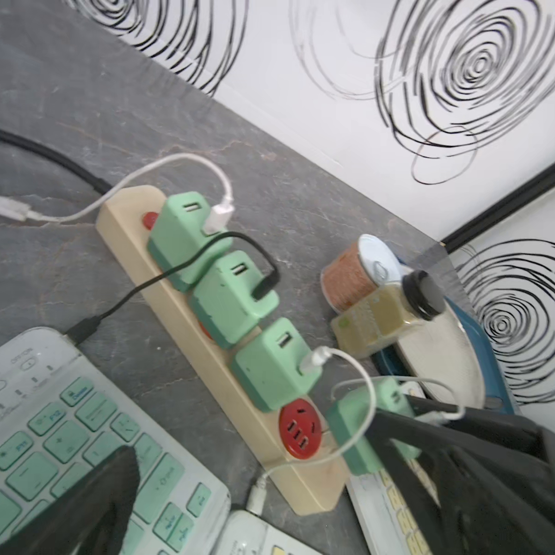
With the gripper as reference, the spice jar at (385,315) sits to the right.
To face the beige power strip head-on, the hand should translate 0.6 in right and 4.4 in down.
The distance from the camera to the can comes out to 12.5 in.
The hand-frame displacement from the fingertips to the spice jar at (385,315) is 3.4 in right, 2.5 in down and 6.8 in forward.
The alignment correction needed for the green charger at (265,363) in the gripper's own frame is 0.5 in left and 1.2 in down.
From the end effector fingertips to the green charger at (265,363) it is 3.2 in.
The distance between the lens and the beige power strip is 7.8 in.
